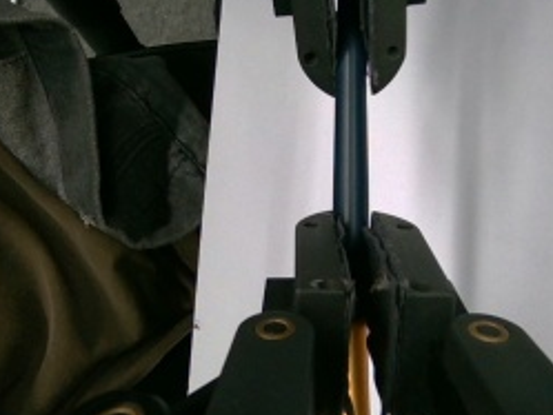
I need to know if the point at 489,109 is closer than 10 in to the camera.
yes
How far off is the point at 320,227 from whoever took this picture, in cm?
around 9.6 cm
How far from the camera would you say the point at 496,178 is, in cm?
around 18.8 cm
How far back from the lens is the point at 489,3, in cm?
around 20.1 cm
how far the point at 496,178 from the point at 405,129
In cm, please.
around 4.2 cm
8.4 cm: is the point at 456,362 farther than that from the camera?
no
